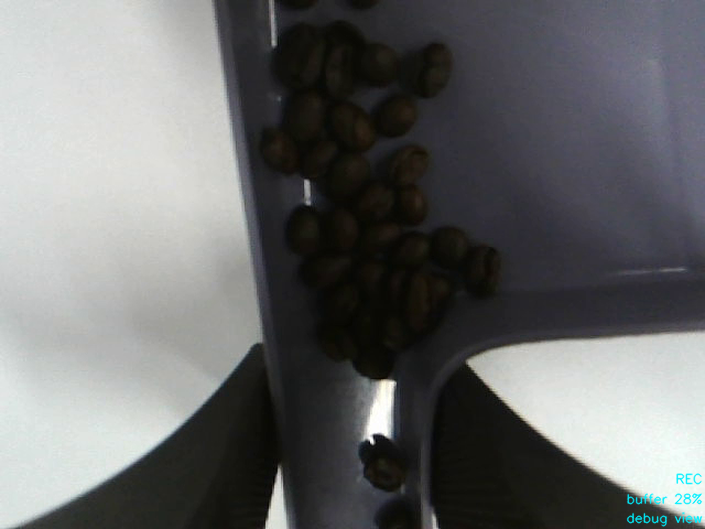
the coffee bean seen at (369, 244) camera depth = 12.0 centimetres
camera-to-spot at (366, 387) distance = 13.3 centimetres
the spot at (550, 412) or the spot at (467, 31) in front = the spot at (467, 31)
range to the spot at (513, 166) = 12.3 centimetres
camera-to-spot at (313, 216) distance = 12.0 centimetres
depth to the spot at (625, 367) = 13.5 centimetres
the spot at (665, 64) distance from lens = 11.9 centimetres
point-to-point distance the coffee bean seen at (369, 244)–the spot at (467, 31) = 4.0 centimetres
